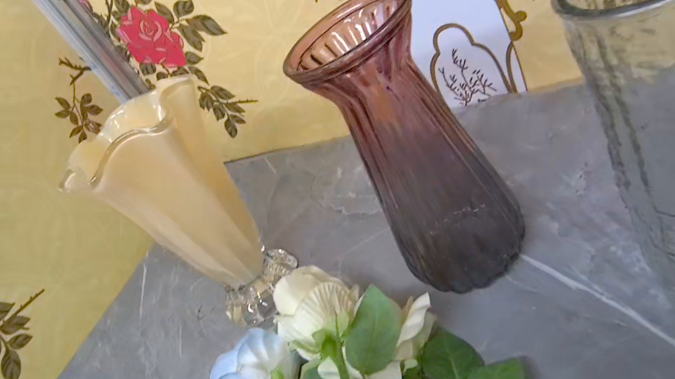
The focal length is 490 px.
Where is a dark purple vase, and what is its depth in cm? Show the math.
Pixel: (443, 193)
Edge pixels: (336, 9), (476, 287)
Apparent size = √((476 - 336)² + (287 - 9)²) = 311 px
Physical size ≈ 22.6 cm
Distance from the camera = focal length × physical size / apparent size = 490 × 22.6 / 311 = 35.6 cm
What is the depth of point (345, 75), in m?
0.31
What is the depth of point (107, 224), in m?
0.82
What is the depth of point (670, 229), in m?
0.27
